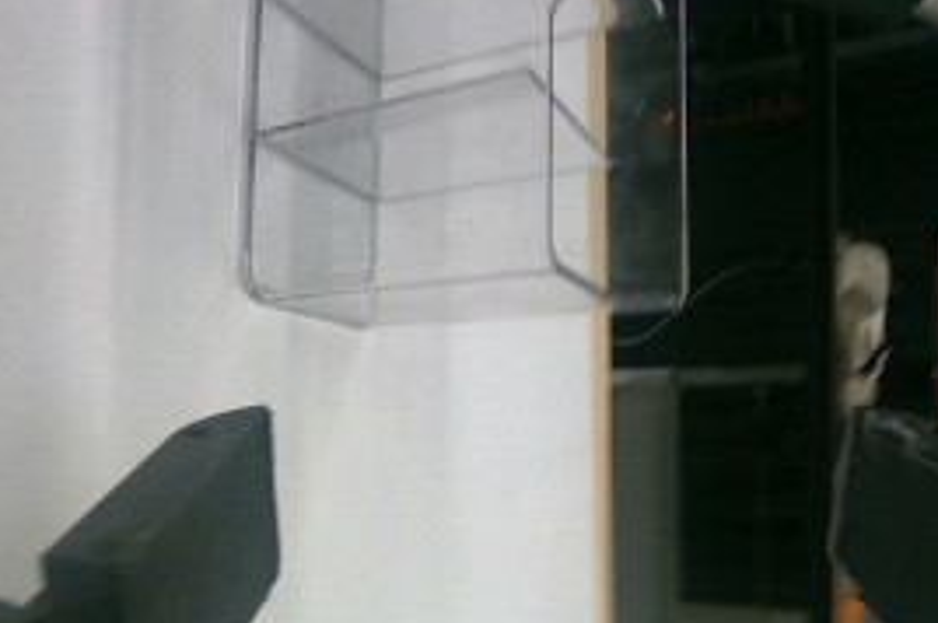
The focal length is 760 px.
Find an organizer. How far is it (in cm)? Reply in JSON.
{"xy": [463, 110], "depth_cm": 16.7}
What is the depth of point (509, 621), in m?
0.33
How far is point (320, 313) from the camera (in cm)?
21.3
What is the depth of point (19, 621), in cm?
6.0
